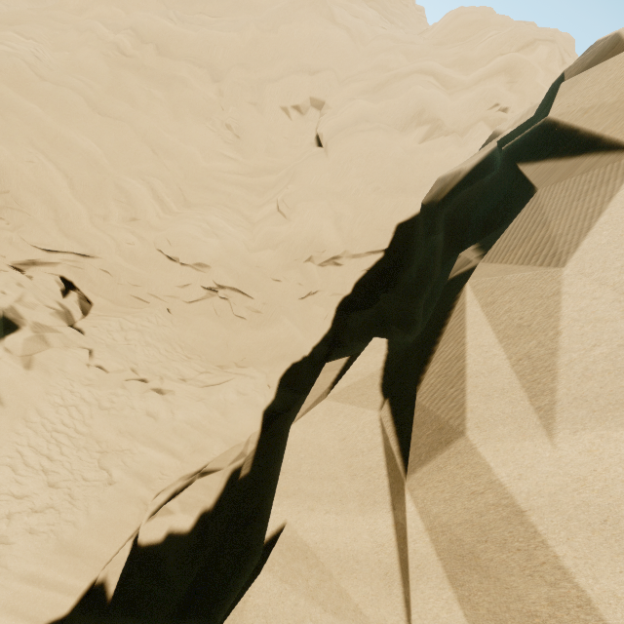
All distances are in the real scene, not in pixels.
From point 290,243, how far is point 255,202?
3.10 meters

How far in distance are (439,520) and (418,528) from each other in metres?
0.19

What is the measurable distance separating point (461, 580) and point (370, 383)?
1565 millimetres

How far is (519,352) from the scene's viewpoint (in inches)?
68.2

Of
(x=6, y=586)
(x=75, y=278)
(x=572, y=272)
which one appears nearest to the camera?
(x=572, y=272)

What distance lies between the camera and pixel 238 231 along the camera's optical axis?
41.6ft

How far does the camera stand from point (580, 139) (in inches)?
98.3

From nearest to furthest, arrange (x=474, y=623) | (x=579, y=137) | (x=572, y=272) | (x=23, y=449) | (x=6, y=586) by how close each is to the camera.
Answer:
(x=474, y=623) → (x=572, y=272) → (x=579, y=137) → (x=6, y=586) → (x=23, y=449)

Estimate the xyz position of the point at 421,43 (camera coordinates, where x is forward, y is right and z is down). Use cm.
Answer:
(1262, 444, -1086)

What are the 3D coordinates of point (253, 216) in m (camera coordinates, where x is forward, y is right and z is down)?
(13.23, -2.50, -4.03)

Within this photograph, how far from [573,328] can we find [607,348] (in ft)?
0.55

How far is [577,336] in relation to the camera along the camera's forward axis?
5.08 ft

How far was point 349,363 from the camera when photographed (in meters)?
3.72

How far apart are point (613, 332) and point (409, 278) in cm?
843

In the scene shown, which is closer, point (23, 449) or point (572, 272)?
point (572, 272)

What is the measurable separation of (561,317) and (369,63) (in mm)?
14684

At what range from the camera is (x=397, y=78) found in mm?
11766

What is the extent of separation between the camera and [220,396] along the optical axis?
36.4 ft

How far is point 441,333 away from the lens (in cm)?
232

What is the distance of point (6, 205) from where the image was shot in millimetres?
11602

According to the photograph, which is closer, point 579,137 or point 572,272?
point 572,272

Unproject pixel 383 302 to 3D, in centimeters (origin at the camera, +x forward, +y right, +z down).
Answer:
(940, 216, -28)

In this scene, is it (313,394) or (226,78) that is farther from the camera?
(226,78)
